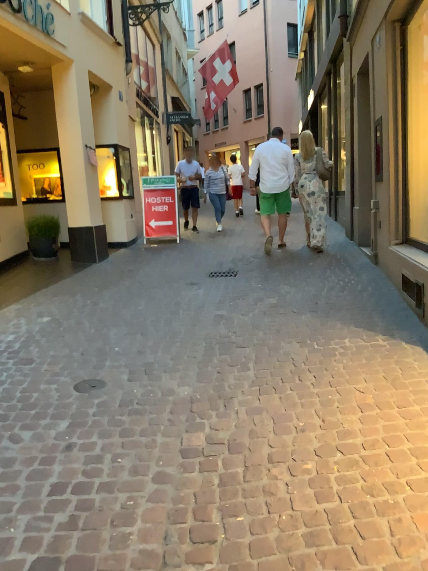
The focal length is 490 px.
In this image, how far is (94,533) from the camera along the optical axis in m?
1.82

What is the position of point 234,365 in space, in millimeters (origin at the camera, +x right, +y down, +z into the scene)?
(137, 535, 3282)

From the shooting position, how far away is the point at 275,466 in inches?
84.0

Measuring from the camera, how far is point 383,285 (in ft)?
15.7

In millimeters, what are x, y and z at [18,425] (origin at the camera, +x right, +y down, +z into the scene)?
(-1038, 743, 2611)

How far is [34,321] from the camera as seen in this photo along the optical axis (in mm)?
4440

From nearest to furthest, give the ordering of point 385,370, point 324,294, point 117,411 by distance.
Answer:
point 117,411 → point 385,370 → point 324,294

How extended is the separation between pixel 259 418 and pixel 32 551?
4.03 feet

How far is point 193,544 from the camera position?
1.75m

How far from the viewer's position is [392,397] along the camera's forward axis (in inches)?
102

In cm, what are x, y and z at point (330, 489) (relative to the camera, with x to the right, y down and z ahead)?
(46, 81, 195)

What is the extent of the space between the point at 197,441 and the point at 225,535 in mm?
649

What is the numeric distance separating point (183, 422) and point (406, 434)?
3.59 ft

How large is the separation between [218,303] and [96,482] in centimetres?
278

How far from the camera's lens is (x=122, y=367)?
3346 mm

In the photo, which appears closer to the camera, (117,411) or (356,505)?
(356,505)

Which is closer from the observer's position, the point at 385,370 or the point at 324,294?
the point at 385,370

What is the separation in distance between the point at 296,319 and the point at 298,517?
7.75 ft

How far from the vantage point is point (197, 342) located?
3764 mm

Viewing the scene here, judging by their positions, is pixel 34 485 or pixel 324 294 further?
pixel 324 294

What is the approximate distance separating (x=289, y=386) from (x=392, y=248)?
249 centimetres

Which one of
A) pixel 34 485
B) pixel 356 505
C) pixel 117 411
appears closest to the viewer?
pixel 356 505

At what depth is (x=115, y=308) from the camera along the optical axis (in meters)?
4.77
